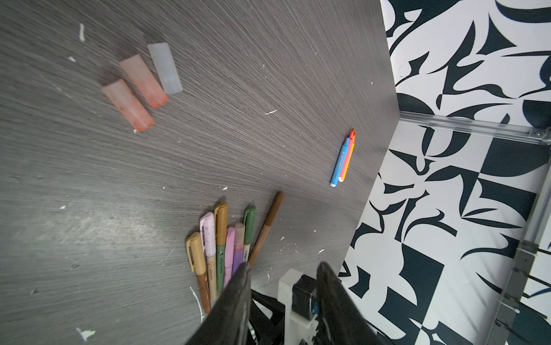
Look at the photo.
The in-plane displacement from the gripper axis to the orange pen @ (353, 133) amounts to 18cm to the right and 6cm down.
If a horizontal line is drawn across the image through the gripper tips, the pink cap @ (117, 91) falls above it.
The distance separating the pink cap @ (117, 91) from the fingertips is 16cm.
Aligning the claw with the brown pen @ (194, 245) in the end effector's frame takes 10cm to the left and 10cm down.
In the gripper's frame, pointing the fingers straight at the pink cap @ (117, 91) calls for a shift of 12cm to the left and 7cm up.
